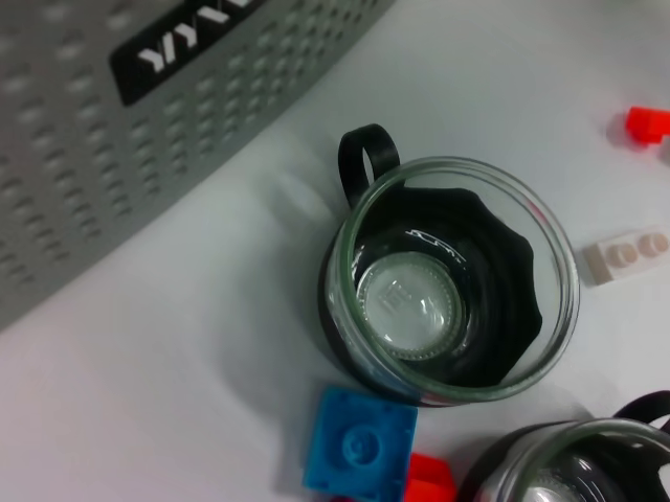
| the surface at 226,381 camera range (cm) | 20.7 |
| the surface at 621,281 to the surface at 445,250 straight line (cm) | 7.6 |
| further back: the surface at 30,198 or the surface at 302,159 | surface at 302,159 |
| depth to the surface at 113,248 (cm) | 20.5 |
| camera depth of the surface at 84,474 (cm) | 19.1 |
